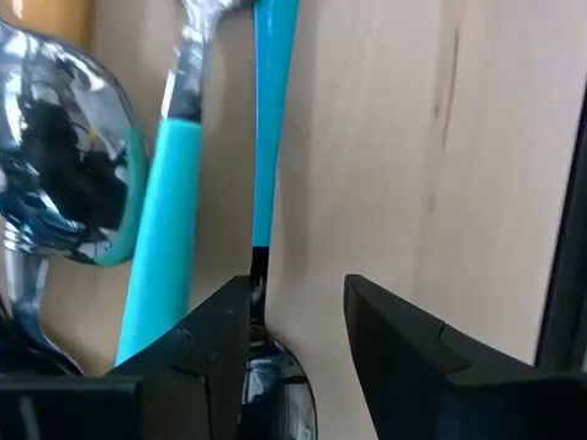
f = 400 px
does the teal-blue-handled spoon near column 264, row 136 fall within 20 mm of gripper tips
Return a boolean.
False
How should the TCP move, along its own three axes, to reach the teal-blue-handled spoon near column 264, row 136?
Left 10 mm; up 41 mm; forward 13 mm
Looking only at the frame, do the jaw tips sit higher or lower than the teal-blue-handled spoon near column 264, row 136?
Lower
